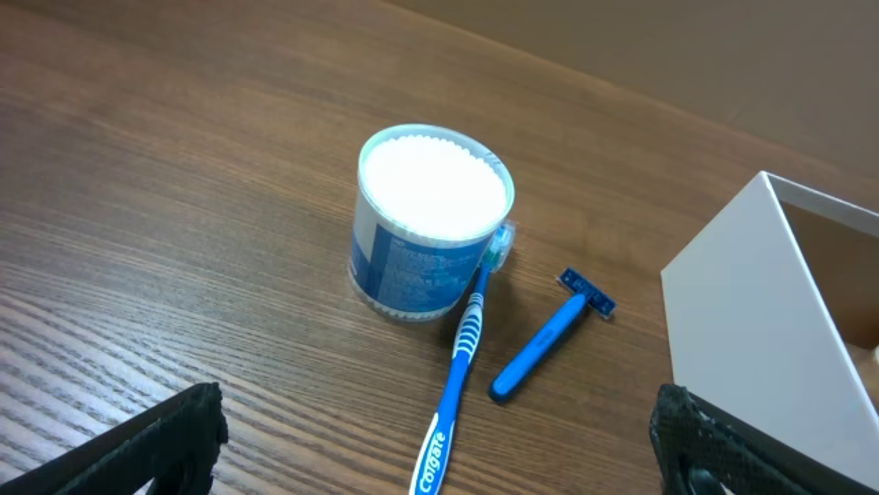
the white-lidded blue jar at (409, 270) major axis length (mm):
110
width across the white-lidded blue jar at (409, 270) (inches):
2.8
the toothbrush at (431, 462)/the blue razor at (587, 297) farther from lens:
blue razor
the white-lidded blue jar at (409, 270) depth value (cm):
22.6
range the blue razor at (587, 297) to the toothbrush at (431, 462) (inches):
5.9
